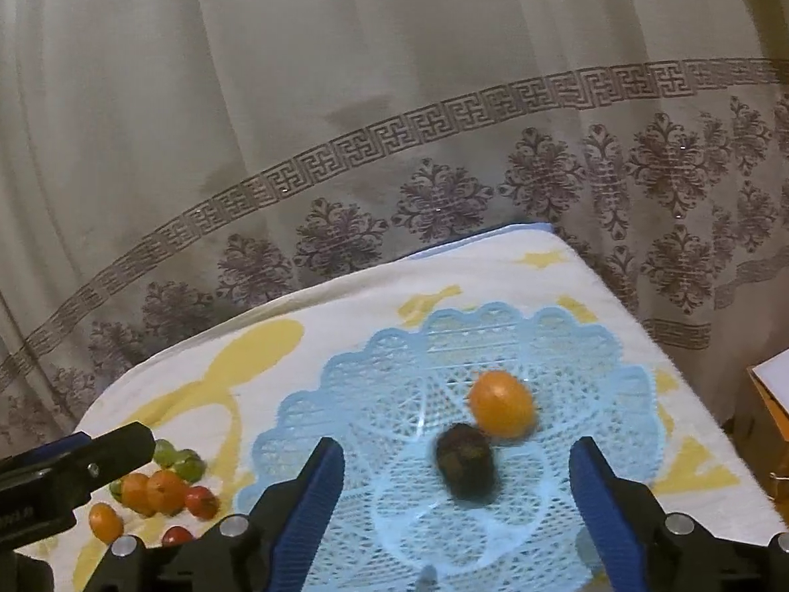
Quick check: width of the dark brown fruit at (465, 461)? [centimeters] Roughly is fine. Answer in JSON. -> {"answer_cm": 3}
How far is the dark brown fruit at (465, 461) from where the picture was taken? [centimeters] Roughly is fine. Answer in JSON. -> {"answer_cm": 20}
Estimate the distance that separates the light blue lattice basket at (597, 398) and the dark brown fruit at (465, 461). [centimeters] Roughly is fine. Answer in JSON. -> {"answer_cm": 8}
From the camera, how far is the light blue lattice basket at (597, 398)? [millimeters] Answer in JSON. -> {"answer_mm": 210}
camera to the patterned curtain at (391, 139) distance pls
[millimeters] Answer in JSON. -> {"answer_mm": 500}
